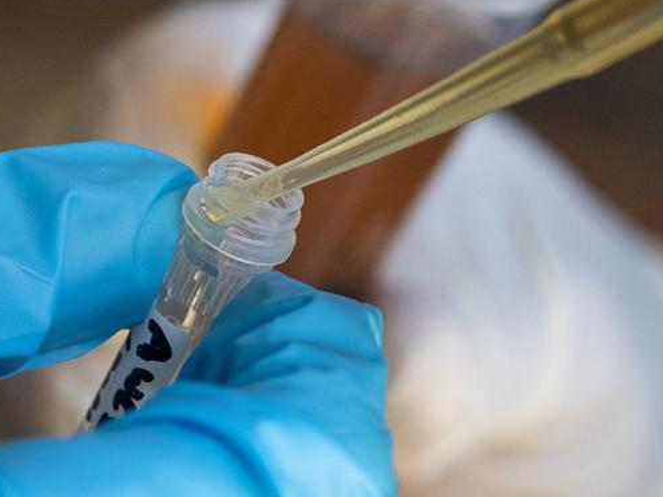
Tell me the distance between the camera and the small plastic vial.
Options: 19.7 cm | 33.1 cm
19.7 cm
what is distance of the threaded vial neck to the camera
Options: 38.0 cm | 26.8 cm | 18.8 cm
18.8 cm
Distance from the small plastic vial seen at 198,287 to the amber liquid in jar seen at 329,106?
Options: 28.3 cm | 17.1 cm | 10.4 cm
10.4 cm
